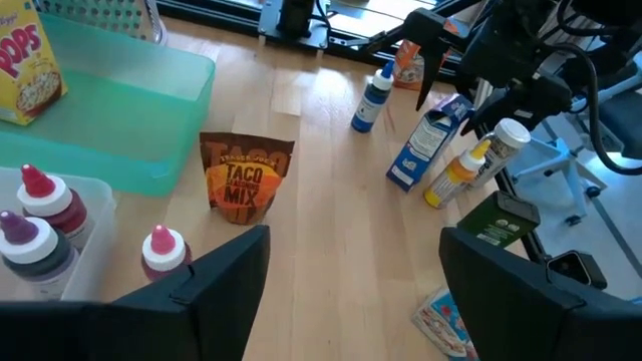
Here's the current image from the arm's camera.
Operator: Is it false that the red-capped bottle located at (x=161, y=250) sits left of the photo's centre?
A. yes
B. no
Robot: B
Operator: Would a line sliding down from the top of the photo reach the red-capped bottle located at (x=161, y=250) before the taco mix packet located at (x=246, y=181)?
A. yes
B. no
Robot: B
